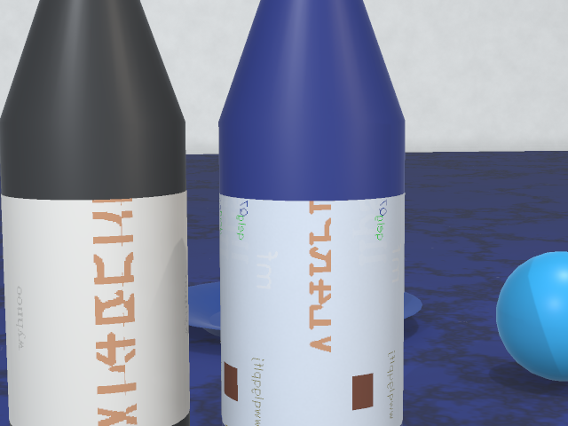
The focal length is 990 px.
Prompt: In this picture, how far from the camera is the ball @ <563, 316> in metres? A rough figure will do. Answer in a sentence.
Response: The photo places the ball @ <563, 316> at a depth of 0.48 meters.

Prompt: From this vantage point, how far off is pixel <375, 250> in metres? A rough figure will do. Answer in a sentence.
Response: The camera sees pixel <375, 250> at a depth of 0.30 meters.

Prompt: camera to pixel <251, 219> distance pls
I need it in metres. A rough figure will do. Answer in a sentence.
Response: The camera's distance to pixel <251, 219> comes out to 0.30 meters.

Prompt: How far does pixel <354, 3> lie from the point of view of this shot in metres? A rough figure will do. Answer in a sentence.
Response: The estimated depth of pixel <354, 3> from the camera is 0.31 meters.

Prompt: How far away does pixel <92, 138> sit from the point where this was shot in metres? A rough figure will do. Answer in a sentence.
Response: From the look of it, pixel <92, 138> is 0.30 meters from the camera.

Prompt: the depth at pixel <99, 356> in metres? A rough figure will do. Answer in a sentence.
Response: From the viewpoint of this photo, pixel <99, 356> is 0.30 meters away.

